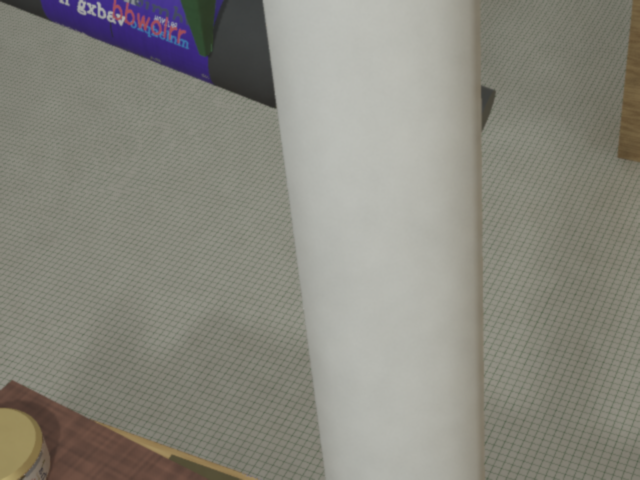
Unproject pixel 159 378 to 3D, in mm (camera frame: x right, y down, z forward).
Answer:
(-299, 258, 2155)

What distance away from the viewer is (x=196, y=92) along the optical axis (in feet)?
9.618

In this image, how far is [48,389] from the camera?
7.074ft

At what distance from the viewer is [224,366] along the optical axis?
2166 mm

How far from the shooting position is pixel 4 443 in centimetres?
86.8

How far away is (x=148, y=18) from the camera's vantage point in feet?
2.104

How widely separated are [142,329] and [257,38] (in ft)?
5.558

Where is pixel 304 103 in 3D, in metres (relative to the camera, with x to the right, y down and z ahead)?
(-0.004, -0.038, 0.318)

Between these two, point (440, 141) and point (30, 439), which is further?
point (30, 439)

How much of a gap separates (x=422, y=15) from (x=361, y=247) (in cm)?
7.5

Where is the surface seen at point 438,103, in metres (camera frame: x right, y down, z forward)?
(0.032, -0.037, 0.315)

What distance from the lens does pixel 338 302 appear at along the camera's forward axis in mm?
358

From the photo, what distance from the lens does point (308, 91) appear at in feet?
1.034

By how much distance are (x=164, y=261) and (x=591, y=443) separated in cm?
96.0

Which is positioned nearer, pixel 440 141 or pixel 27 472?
pixel 440 141

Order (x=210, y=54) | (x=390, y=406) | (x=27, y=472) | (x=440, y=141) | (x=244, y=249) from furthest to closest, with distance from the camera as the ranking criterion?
1. (x=244, y=249)
2. (x=27, y=472)
3. (x=210, y=54)
4. (x=390, y=406)
5. (x=440, y=141)

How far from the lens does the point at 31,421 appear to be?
2.899ft

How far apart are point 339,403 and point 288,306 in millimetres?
1896

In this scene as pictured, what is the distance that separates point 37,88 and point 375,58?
9.293ft

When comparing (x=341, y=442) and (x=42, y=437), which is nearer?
(x=341, y=442)

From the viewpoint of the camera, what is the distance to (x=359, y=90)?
30.8cm

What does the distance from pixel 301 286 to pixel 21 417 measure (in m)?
0.574

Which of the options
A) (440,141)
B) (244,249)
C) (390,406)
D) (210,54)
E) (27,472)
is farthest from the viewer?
(244,249)
